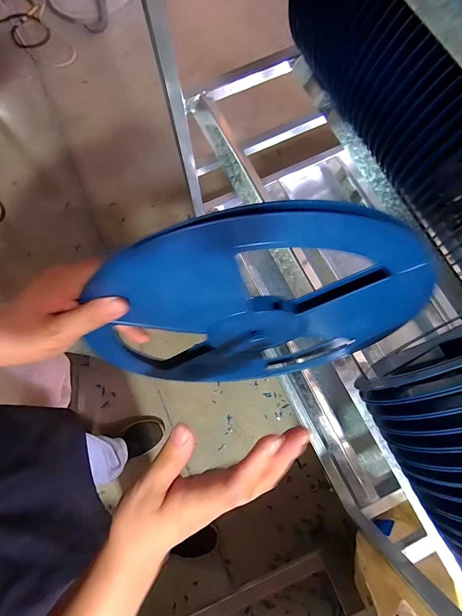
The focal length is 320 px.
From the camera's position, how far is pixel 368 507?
2.627 ft

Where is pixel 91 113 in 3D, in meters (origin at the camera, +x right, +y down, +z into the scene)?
(-0.600, -0.837, 1.377)

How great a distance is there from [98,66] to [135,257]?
1.629m

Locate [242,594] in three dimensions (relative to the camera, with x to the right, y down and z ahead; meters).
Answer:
(0.031, 0.734, 0.823)

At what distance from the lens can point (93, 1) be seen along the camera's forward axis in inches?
56.20

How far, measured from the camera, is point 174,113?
0.651m

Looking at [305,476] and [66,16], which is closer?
[305,476]

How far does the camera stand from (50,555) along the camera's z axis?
476 millimetres

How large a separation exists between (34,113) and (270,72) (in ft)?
4.067

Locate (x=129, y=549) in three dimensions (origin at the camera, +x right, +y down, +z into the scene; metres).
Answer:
(-0.073, 0.172, 0.229)

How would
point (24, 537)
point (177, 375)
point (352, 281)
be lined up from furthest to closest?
point (24, 537)
point (177, 375)
point (352, 281)

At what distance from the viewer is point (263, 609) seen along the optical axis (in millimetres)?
902

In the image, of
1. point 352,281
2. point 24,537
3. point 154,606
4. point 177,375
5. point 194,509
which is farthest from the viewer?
point 154,606

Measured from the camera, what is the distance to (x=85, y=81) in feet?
4.526

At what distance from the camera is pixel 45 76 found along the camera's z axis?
139.9cm

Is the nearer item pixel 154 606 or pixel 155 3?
pixel 155 3

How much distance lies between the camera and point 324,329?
1.104ft

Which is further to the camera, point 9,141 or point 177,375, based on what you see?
point 9,141

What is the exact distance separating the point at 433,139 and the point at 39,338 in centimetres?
71.6

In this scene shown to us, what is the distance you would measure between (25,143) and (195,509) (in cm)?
169.4

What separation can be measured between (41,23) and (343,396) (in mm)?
2022

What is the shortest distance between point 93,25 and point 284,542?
2.183 meters

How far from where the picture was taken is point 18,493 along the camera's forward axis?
0.498m
